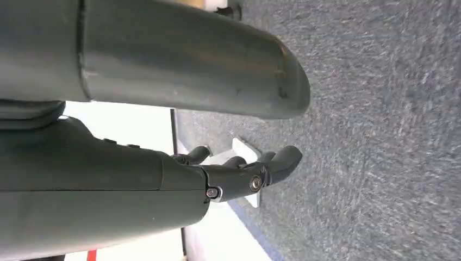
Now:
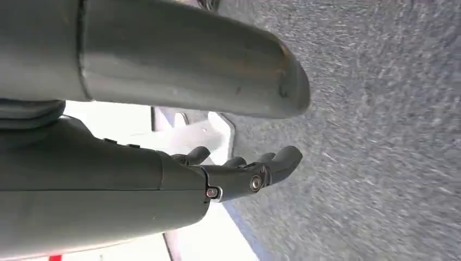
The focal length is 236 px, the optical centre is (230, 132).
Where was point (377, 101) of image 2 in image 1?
[425, 109]
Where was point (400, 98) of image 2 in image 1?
[455, 101]
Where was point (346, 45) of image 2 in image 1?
[377, 55]
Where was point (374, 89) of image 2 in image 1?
[418, 96]
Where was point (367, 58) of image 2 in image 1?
[405, 65]
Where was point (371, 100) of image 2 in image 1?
[416, 109]
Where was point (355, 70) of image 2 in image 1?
[392, 79]
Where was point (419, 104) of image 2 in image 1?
out of view
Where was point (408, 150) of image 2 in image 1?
out of view
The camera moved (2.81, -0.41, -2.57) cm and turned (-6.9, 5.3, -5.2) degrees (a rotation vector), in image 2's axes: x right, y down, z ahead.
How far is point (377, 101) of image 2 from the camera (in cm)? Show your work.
In image 1: (425, 109)
Lens distortion: small
With the camera's turn undone = (425, 109) rotated by (6.9, -5.3, 5.2) degrees = (396, 98)
Shift in x = 396 - 377 = 19 px
Pixels from centre = 396 - 230 = 166 px
Depth = (focal length * move right - pixels from centre * move ahead) / shift = (236 * 2.81 - 166 * (-2.57)) / 19 = (663.16 - (-426.62)) / 19 = 1089.78 / 19 = 57.4 cm
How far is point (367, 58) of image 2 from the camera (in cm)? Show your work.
In image 1: (405, 65)
Lens distortion: small
With the camera's turn undone = (405, 65) rotated by (6.9, -5.3, 5.2) degrees = (385, 54)
Shift in x = 385 - 367 = 18 px
Pixels from centre = 385 - 230 = 155 px
Depth = (focal length * move right - pixels from centre * move ahead) / shift = (236 * 2.81 - 155 * (-2.57)) / 18 = (663.16 - (-398.35)) / 18 = 1061.51 / 18 = 59.0 cm
